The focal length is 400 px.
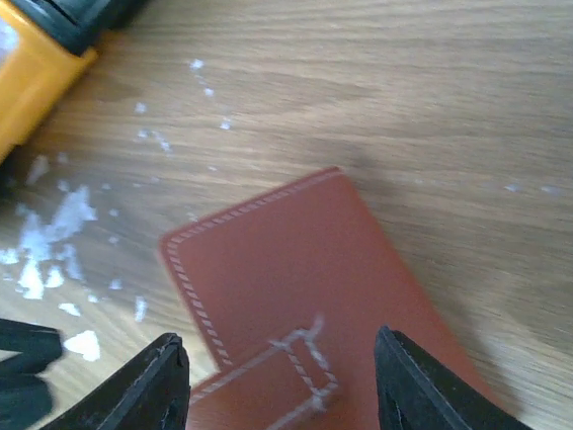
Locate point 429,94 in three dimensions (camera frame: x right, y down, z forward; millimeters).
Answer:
(52, -43, 144)

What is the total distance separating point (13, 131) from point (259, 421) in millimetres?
238

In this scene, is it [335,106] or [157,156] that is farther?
[157,156]

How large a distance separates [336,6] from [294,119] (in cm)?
4.9

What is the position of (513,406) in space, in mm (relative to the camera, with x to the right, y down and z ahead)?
(73, 61, 126)

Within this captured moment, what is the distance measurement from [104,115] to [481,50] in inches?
8.21

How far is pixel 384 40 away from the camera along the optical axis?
0.503 ft

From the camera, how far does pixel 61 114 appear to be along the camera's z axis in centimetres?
26.7

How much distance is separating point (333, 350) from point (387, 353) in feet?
0.11

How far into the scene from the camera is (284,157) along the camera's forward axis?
6.84 inches

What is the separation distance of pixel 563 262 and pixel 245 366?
0.332 feet

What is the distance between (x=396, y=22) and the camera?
0.15 metres

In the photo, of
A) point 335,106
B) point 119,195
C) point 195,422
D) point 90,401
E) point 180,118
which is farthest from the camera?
point 119,195

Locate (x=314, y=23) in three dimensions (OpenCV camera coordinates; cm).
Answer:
(1.2, -8.2, 16.9)

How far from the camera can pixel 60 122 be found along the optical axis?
0.878ft

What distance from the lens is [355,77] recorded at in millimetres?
159

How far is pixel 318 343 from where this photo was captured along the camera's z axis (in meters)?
0.12

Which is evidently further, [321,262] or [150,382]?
[321,262]

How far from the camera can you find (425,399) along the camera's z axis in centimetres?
6.7

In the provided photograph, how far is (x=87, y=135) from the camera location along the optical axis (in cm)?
25.0

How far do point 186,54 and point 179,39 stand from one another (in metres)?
0.01

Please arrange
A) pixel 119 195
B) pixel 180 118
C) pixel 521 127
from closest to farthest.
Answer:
pixel 521 127, pixel 180 118, pixel 119 195

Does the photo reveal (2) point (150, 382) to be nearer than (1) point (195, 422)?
Yes
